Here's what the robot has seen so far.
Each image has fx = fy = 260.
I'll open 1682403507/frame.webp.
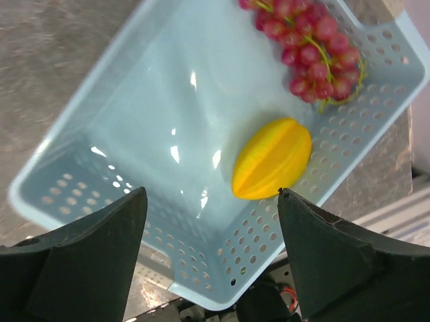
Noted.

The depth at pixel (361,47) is 24.6 cm.
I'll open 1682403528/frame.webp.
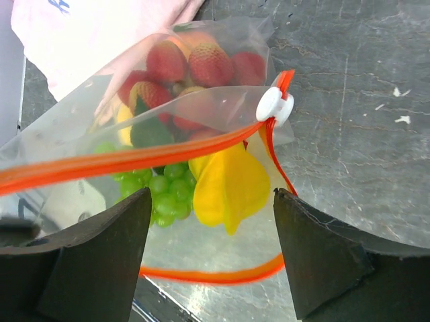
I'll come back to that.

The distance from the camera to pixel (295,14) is 25.9 cm.
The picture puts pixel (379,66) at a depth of 23.3 cm.
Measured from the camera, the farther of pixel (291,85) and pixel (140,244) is pixel (291,85).
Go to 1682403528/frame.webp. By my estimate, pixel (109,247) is 9.1 cm from the camera.
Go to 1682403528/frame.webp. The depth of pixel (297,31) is 26.0 cm.
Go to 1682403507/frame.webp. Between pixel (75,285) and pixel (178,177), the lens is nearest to pixel (75,285).
